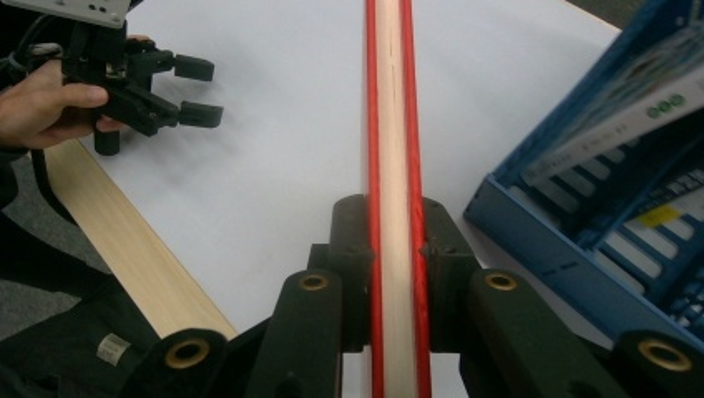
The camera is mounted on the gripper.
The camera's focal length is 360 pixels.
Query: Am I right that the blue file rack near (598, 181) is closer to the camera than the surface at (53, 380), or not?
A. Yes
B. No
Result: A.
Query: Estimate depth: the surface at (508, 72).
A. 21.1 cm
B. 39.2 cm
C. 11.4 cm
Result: B.
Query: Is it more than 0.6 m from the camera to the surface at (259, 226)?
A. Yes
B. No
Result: B.
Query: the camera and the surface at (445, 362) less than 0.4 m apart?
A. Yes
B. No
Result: A.
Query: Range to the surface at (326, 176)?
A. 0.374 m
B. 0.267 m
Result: A.
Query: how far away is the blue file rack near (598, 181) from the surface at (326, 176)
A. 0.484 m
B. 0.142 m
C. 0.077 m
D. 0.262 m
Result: D.
